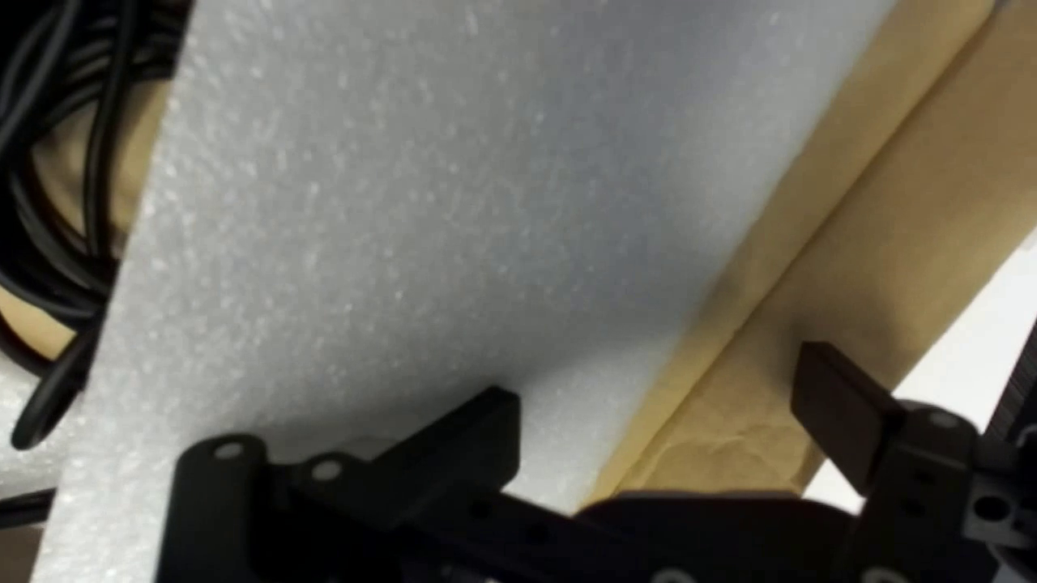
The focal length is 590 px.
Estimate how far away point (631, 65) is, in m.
0.11
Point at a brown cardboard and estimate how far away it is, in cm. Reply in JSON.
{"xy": [874, 242], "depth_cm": 15.2}
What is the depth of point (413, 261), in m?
0.11
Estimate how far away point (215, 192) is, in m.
0.09
